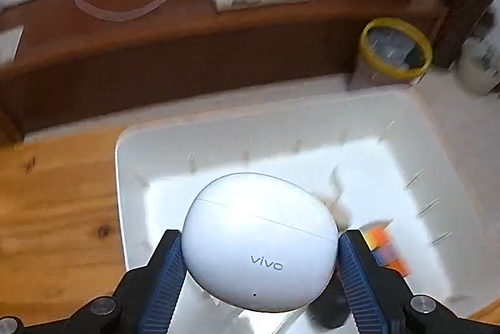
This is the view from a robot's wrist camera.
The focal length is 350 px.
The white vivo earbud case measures 4.9 centimeters across.
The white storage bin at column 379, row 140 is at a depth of 41.2 centimeters.
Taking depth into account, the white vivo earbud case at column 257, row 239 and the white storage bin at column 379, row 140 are 35.0 centimeters apart.
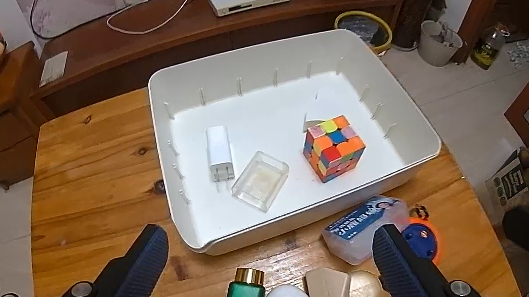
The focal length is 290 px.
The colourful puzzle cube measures 7.0 centimeters across.
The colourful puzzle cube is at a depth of 33.8 centimeters.
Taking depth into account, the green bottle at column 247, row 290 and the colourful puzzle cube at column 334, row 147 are 18.6 centimeters apart.
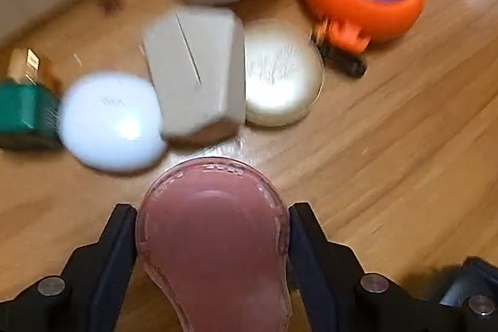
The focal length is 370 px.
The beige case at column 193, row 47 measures 4.2 centimeters across.
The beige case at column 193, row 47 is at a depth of 15.9 centimeters.
